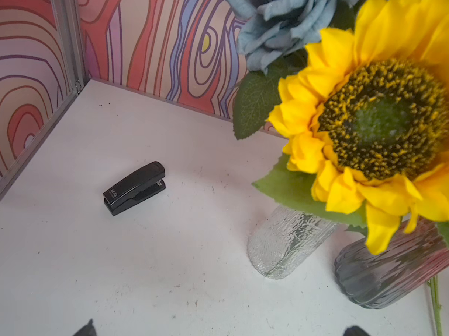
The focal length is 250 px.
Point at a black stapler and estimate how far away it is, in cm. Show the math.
Pixel: (135, 187)
Endpoints: (105, 205), (165, 171)
Apparent size = √((165 - 105)² + (205 - 171)²) = 69 px
Real size ≈ 10.2 cm
Distance from the camera = focal length · real size / apparent size = 250 · 10.2 / 69 = 37.0 cm
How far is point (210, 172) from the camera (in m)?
0.495
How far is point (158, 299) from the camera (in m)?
0.340
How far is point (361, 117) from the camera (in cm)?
10.9
